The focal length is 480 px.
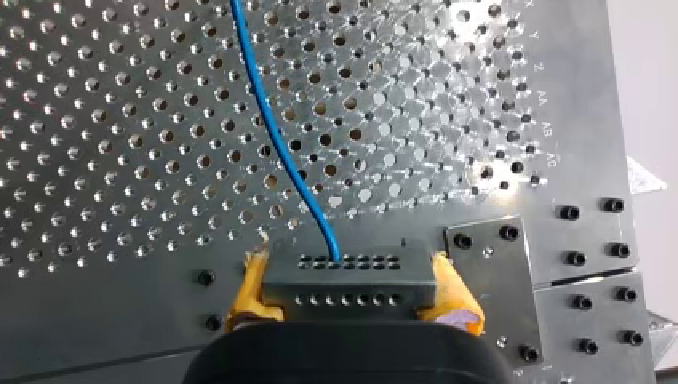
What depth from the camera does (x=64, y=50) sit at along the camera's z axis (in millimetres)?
307

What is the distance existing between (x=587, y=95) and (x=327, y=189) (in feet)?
0.587

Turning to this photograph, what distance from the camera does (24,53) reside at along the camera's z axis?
0.307 metres

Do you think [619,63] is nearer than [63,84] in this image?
No

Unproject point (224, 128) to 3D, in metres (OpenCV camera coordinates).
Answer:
(-0.076, -0.050, 0.316)

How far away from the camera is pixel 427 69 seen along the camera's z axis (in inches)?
12.19

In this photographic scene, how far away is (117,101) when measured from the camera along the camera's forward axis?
1.016 ft

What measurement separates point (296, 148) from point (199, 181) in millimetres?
67

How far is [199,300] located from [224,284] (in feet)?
0.066

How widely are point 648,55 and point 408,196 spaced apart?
198mm

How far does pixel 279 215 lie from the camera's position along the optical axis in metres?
0.318

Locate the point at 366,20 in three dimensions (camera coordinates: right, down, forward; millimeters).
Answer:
(16, -118, 307)

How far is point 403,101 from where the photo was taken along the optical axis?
0.311 meters

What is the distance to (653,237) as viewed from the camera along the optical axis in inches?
13.51

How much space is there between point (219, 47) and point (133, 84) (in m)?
0.060

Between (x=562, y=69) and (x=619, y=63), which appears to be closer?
(x=562, y=69)

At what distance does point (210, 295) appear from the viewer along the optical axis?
1.048 feet

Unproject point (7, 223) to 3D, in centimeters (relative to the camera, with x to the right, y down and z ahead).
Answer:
(-21.8, 1.2, 31.5)

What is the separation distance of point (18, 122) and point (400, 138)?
246mm

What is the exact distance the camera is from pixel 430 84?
0.310 m
